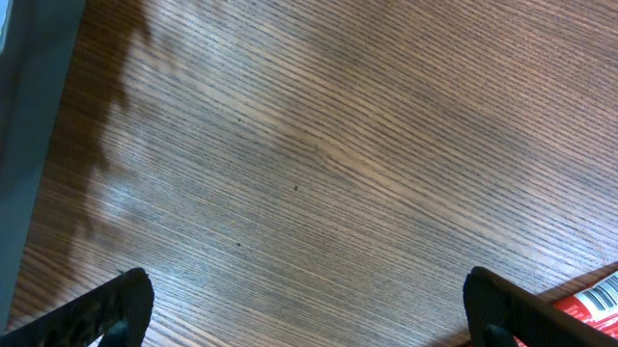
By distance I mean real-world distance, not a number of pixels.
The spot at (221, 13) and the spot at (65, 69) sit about 88 millimeters from each other.
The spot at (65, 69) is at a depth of 161 millimeters.
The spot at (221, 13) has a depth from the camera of 150 millimeters.
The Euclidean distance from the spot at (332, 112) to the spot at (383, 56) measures 35 millimeters.
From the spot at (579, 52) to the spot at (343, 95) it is 109 millimeters.
